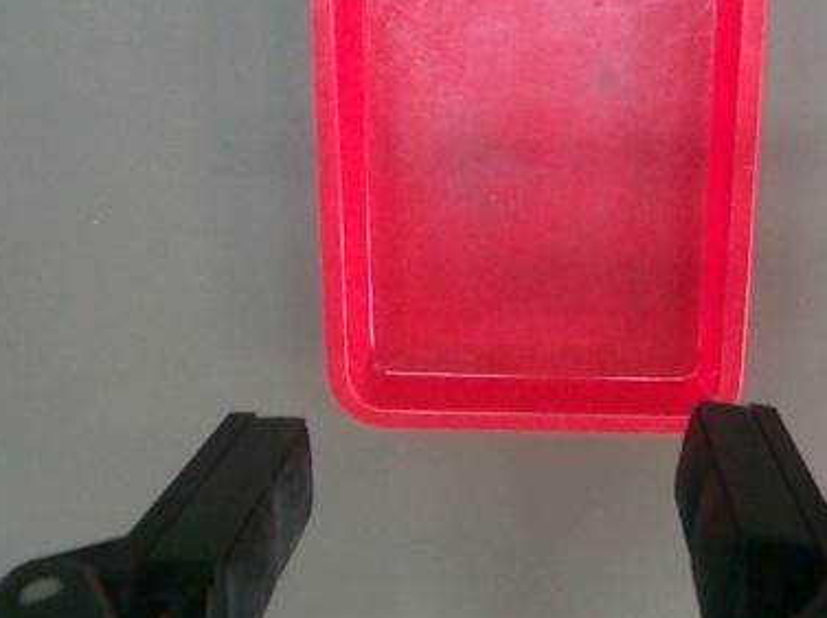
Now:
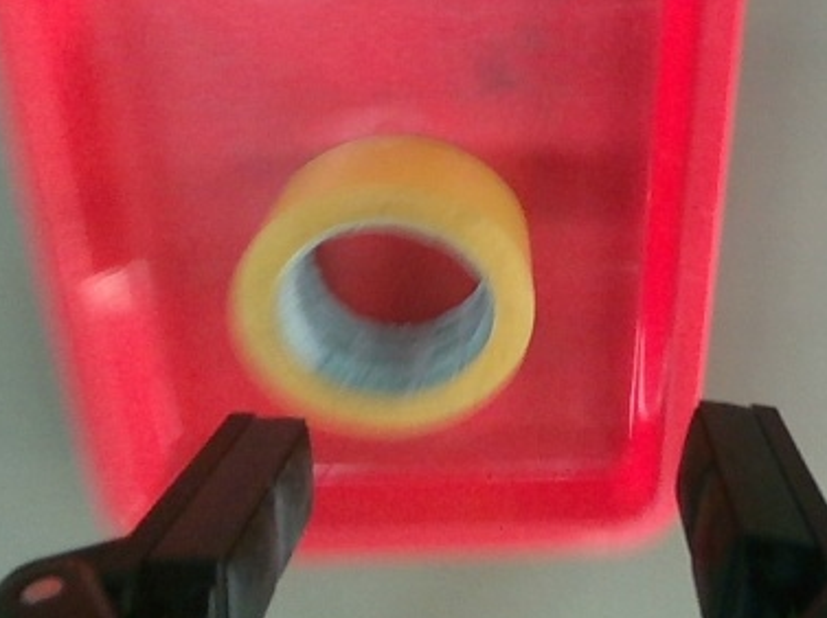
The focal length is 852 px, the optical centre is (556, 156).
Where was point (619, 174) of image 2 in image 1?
[688, 149]
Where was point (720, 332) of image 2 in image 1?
[761, 272]
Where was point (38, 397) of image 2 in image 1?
[287, 305]
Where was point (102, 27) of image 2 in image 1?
[368, 45]
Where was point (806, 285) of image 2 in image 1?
[822, 238]
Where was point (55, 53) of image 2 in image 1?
[342, 58]
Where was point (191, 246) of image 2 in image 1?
[404, 194]
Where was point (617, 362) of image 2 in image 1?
[687, 293]
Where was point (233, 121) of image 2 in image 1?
[440, 108]
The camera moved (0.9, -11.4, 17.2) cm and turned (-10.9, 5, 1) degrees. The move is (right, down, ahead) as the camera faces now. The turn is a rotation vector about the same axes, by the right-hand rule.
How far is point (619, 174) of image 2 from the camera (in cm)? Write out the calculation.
In image 1: (688, 149)
Lens distortion: small
Without the rotation = (688, 149) rotated by (10.9, -5, -1) degrees = (613, -16)
Parallax in y = -16 - 174 = -190 px
Pixels from centre = -16 - 156 = -172 px
Depth = (focal length * move down - pixels from centre * move ahead) / parallax = (852 * (-11.4) - (-172) * 17.2) / (-190) = (-9712.8 - (-2958.4)) / (-190) = -6754.4 / (-190) = 35.5 cm
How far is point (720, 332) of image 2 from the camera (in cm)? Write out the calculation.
In image 1: (761, 272)
Lens distortion: small
Without the rotation = (761, 272) rotated by (10.9, -5, -1) degrees = (683, 106)
Parallax in y = 106 - 332 = -226 px
Pixels from centre = 106 - 156 = -50 px
Depth = (focal length * move down - pixels from centre * move ahead) / parallax = (852 * (-11.4) - (-50) * 17.2) / (-226) = (-9712.8 - (-860)) / (-226) = -8852.8 / (-226) = 39.2 cm
